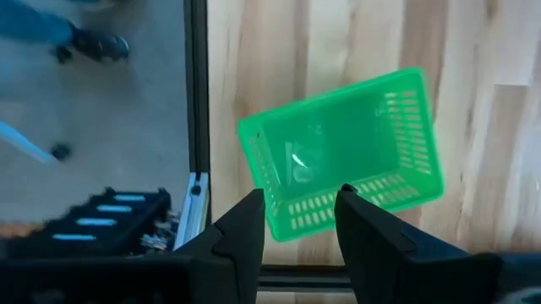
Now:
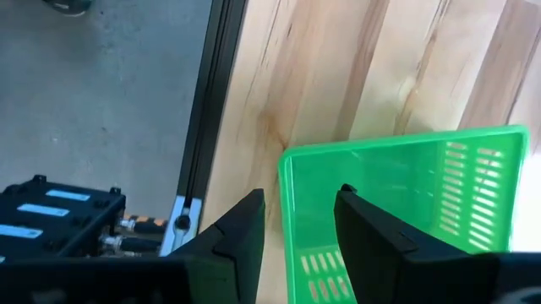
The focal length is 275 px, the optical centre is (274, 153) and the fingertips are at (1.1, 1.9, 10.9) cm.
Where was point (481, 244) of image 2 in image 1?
[424, 169]
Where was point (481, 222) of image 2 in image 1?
[419, 151]
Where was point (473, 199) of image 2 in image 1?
[411, 134]
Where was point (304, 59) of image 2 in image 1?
[257, 53]
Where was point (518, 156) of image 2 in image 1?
[422, 90]
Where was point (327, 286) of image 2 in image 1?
[305, 219]
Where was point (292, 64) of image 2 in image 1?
[248, 59]
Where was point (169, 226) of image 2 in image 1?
[187, 194]
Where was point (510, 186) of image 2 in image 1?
[425, 115]
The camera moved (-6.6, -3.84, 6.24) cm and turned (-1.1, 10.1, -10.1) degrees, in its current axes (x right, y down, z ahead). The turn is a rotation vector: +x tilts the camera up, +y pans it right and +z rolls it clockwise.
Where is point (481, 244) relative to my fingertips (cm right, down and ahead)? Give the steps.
Same point in image 1: (424, 169)
Lens distortion: small
Without the rotation = (424, 169) rotated by (1.1, -10.1, 10.1) degrees = (362, 183)
Disparity in x = 362 - 481 = -119 px
Pixels from centre = 362 - 274 = 88 px
Depth = (focal length * move right - pixels from centre * move ahead) / disparity = (275 * (-6.6) - 88 * 6.24) / (-119) = (-1815 - 549.12) / (-119) = -2364.12 / (-119) = 19.9 cm
Right of the camera ≈ 15.2 cm
Down from the camera ≈ 6.7 cm
Offset = (right, down, depth) - fingertips = (15.2, 6.7, 19.9) - (1.1, 1.9, 10.9) = (14.1, 4.8, 9.0) cm
Between the fingers? no
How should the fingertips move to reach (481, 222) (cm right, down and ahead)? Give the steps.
Same point in image 1: (419, 151)
Lens distortion: small
Without the rotation = (419, 151) rotated by (1.1, -10.1, 10.1) degrees = (361, 166)
Disparity in x = 361 - 481 = -120 px
Pixels from centre = 361 - 274 = 87 px
Depth = (focal length * move right - pixels from centre * move ahead) / disparity = (275 * (-6.6) - 87 * 6.24) / (-120) = (-1815 - 542.88) / (-120) = -2357.88 / (-120) = 19.6 cm
Right of the camera ≈ 14.9 cm
Down from the camera ≈ 5.0 cm
Offset = (right, down, depth) - fingertips = (14.9, 5.0, 19.6) - (1.1, 1.9, 10.9) = (13.8, 3.1, 8.7) cm
Between the fingers? no
